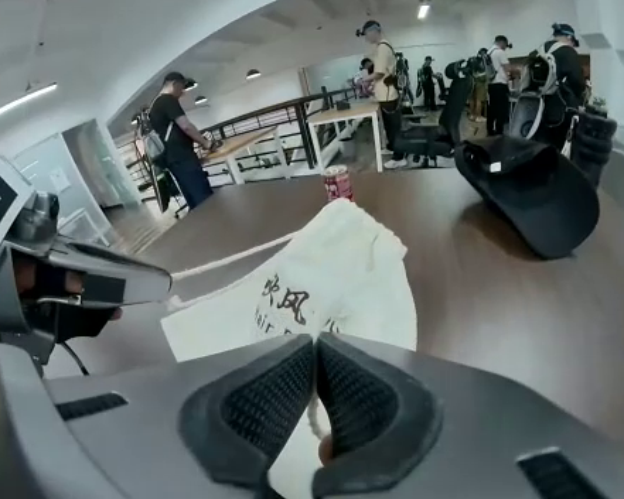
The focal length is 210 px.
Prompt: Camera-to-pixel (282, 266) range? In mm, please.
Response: approximately 204 millimeters

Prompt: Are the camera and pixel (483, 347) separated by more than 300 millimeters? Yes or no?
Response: no

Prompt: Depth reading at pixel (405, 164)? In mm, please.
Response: approximately 2164 millimeters

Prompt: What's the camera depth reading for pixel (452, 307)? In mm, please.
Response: approximately 216 millimeters

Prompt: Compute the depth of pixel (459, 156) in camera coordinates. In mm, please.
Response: approximately 313 millimeters

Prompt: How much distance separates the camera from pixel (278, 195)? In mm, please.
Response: approximately 572 millimeters

